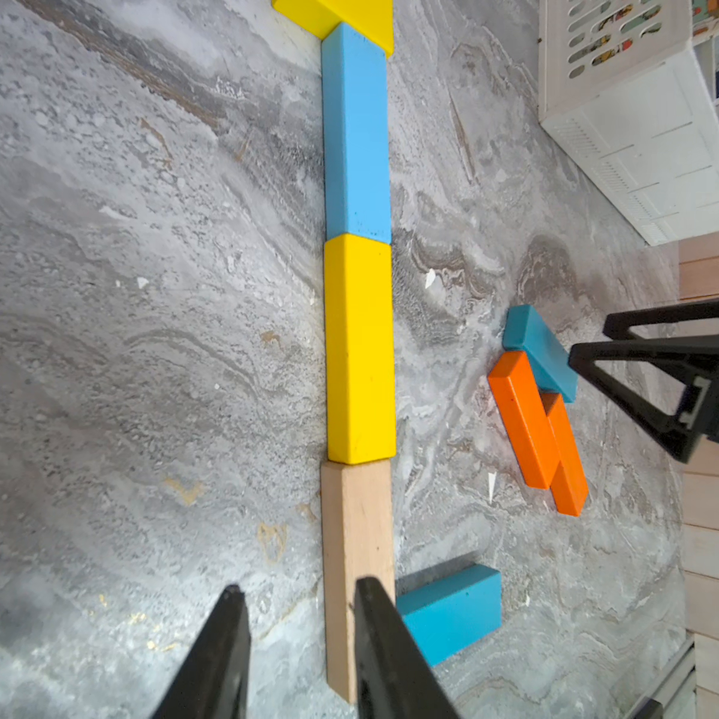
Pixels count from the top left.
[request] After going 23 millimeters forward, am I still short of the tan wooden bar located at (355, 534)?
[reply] Yes.
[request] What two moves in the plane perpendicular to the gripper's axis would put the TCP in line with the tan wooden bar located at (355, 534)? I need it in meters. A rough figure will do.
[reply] right: 0.02 / down: 0.04
